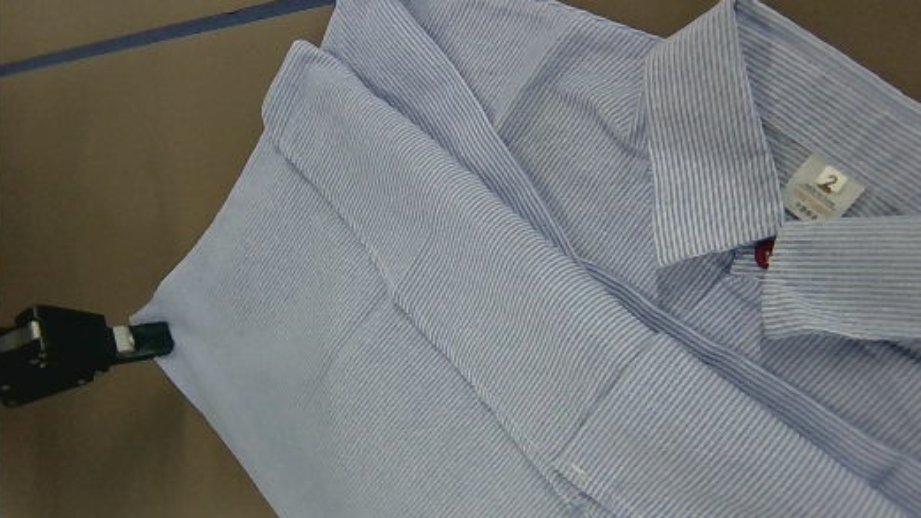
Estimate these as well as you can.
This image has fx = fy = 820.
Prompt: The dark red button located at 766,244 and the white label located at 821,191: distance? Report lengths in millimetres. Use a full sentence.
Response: Measured in 3D, the distance from the dark red button located at 766,244 to the white label located at 821,191 is 30 mm.

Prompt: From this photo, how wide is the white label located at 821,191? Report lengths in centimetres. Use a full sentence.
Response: The physical width of the white label located at 821,191 comes out to 2.4 cm.

